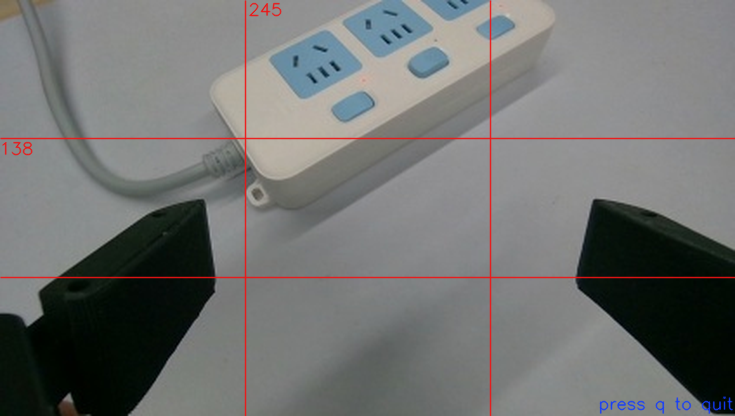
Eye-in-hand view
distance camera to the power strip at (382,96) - 6.6 inches
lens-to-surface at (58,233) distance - 7.0 inches
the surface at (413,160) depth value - 7.3 inches
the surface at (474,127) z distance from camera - 7.5 inches
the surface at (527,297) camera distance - 6.0 inches
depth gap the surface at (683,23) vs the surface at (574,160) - 1.4 inches
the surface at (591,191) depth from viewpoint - 6.8 inches
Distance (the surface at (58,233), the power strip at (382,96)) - 6.5 inches
